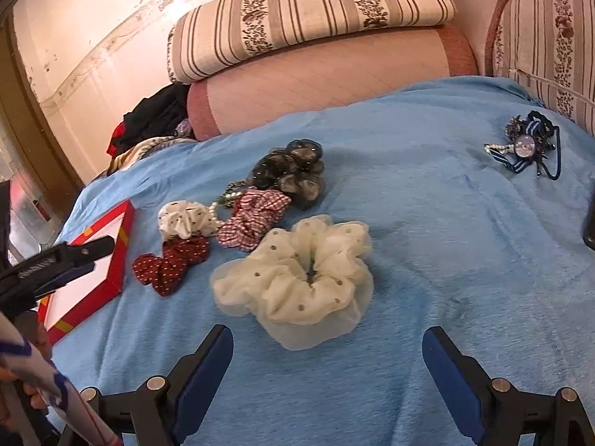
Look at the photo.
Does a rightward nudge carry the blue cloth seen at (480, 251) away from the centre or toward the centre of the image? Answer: Away from the centre.
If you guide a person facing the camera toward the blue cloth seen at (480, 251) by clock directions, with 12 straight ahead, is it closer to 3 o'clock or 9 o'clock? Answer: 9 o'clock.
